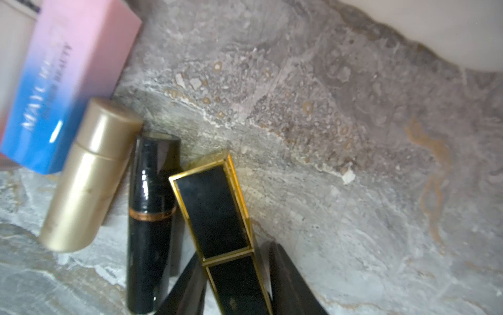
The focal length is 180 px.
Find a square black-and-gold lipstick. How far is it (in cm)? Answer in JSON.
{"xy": [207, 189], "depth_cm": 6.9}
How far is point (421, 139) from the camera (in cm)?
8.7
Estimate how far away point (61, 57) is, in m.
0.062
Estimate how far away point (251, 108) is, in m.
0.084
